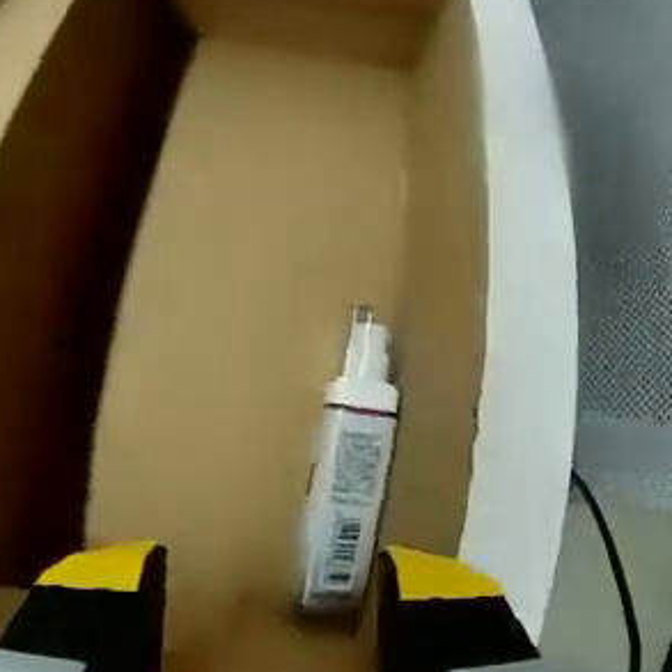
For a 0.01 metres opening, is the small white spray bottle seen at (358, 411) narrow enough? No.
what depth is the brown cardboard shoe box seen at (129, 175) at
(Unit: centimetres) 21.7 centimetres.
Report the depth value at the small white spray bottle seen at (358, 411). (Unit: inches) 6.9 inches.
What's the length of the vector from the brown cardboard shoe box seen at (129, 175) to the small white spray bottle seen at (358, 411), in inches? 5.9 inches.
